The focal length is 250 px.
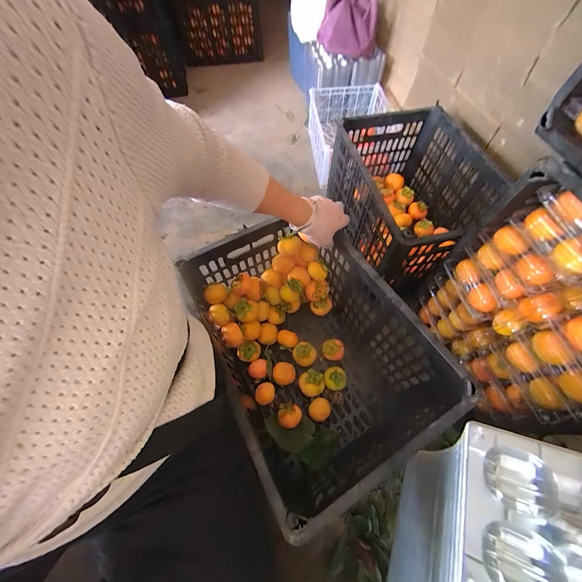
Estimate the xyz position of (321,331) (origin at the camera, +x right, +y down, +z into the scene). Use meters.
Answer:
(0.091, 0.118, 0.732)

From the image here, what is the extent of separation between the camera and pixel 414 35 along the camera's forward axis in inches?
39.09

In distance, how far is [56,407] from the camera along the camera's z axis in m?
0.149

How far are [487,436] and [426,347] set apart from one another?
0.628 ft

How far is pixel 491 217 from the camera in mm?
448

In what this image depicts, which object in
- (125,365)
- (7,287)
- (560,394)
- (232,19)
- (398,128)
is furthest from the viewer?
(232,19)

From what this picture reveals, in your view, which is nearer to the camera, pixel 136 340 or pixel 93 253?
pixel 93 253

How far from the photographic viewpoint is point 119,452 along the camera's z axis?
0.629 ft

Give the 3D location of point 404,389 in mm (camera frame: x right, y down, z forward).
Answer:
(277, 240, 611)

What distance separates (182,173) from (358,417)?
0.617 m

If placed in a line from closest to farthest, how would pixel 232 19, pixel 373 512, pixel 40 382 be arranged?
pixel 40 382, pixel 373 512, pixel 232 19

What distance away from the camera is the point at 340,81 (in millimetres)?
1182

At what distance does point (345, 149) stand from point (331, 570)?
1019 mm

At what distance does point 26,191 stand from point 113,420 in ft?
0.482

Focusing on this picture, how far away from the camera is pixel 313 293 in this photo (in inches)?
26.49

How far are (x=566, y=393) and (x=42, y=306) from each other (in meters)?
0.639

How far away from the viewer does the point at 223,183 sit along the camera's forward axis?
346mm

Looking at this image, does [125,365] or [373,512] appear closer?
[125,365]

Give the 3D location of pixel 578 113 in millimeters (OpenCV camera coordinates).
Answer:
(379, -233, 331)

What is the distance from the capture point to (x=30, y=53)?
0.104 meters

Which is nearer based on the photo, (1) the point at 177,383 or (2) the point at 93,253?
(2) the point at 93,253

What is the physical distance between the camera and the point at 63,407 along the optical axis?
0.493 feet

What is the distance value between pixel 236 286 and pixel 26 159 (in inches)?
19.29
